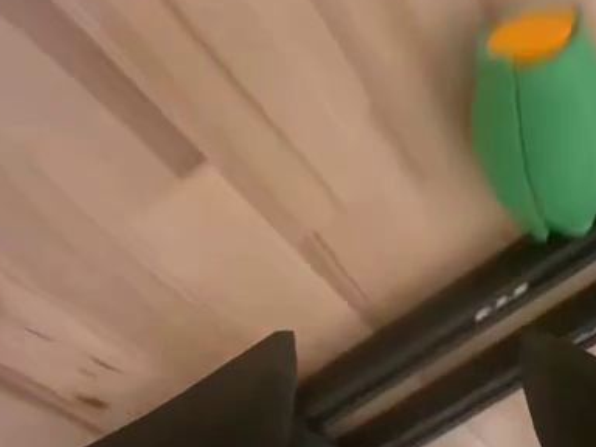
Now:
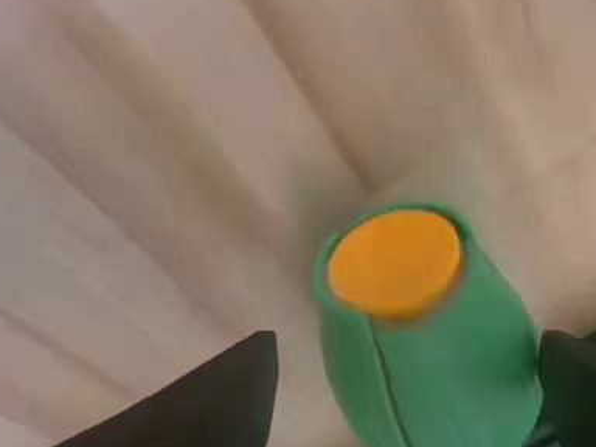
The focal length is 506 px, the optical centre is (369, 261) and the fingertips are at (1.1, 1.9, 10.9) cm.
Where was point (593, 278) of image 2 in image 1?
out of view
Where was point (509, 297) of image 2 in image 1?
out of view
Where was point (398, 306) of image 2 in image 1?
[534, 48]
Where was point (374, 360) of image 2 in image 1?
[511, 92]
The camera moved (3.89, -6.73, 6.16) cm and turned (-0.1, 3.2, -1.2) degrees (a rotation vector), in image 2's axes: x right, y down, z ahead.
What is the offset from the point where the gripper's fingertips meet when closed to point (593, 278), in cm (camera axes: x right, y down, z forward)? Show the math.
In image 1: out of view, so can't triangulate
Estimated depth ≈ 16.8 cm
Right of the camera = (x − centre x) × depth ÷ focal length = (593 − 369) × 16.8 ÷ 506 = 7.4 cm
Down from the camera = (y − centre y) × depth ÷ focal length = (278 − 261) × 16.8 ÷ 506 = 0.6 cm
From the fingertips = (right, down, depth) − fingertips = (7.4, 0.6, 16.8) − (1.1, 1.9, 10.9) = (6.3, -1.3, 5.9) cm
Between the fingers? no
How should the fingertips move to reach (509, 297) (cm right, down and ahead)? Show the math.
In image 1: out of view, so can't triangulate
Estimated depth ≈ 11.1 cm
Right of the camera = (x − centre x) × depth ÷ focal length = (509 − 369) × 11.1 ÷ 506 = 3.1 cm
Down from the camera = (y − centre y) × depth ÷ focal length = (297 − 261) × 11.1 ÷ 506 = 0.8 cm
From the fingertips = (right, down, depth) − fingertips = (3.1, 0.8, 11.1) − (1.1, 1.9, 10.9) = (2.0, -1.1, 0.2) cm
Between the fingers? maybe
